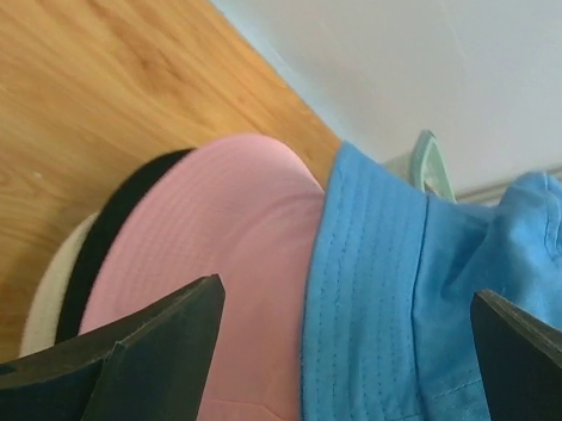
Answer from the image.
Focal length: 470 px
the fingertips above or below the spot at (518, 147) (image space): Below.
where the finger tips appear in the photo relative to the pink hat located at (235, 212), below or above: Below.
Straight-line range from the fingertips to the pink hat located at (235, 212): 11 cm.
